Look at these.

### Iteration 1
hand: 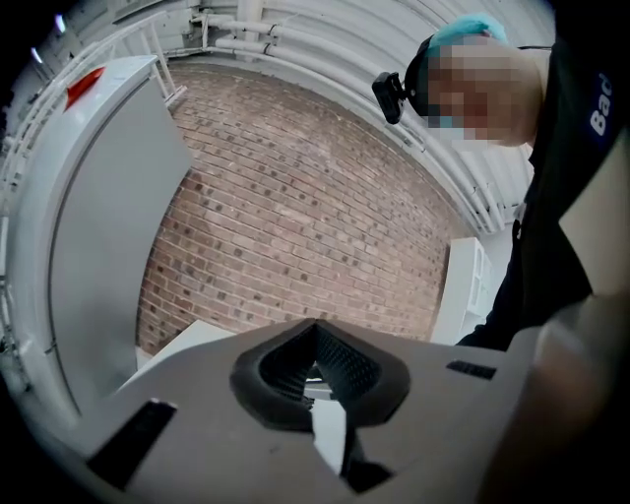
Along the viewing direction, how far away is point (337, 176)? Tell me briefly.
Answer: The depth is 0.879 m.
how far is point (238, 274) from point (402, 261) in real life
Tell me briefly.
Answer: The distance is about 1.079 m.

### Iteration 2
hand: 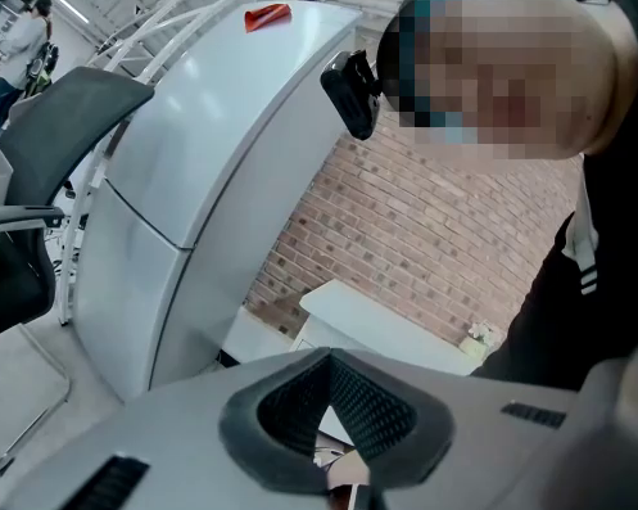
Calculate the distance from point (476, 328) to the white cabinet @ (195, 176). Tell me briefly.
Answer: 1.163 m or so.
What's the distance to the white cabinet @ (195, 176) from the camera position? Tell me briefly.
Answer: The camera is 0.376 m from the white cabinet @ (195, 176).
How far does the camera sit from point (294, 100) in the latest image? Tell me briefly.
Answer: 0.433 m from the camera.
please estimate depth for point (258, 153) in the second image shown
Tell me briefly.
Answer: 0.452 m.
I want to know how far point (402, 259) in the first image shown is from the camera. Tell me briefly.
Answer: I'd say 1.018 m.
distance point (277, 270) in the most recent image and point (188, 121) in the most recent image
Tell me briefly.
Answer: They're about 0.720 m apart.
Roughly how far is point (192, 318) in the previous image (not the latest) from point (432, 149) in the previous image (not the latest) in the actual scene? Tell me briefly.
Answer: That's roughly 2.250 m.
